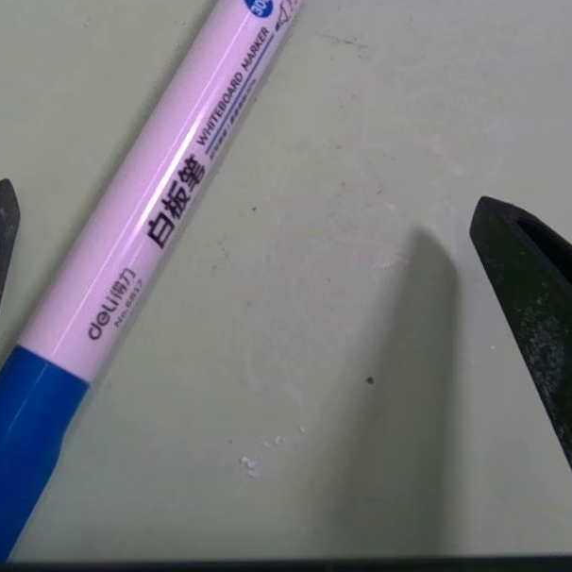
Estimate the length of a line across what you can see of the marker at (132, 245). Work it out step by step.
True span ~ 1.4 cm
Edge pixels: (87, 221), (162, 261)
Span in pixels = sqrt((162 - 87)**2 + (261 - 221)**2) = 85 px
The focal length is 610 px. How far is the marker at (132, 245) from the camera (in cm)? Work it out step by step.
Distance = focal length * true span / span in pixels = 610 * 1.4 / 85 = 10.0 cm
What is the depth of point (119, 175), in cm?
10.7
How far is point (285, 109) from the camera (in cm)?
12.2
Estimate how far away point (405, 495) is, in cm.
10.9
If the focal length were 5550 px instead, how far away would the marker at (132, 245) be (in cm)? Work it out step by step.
Distance = focal length * true span / span in pixels = 5550 * 1.4 / 85 = 91.4 cm
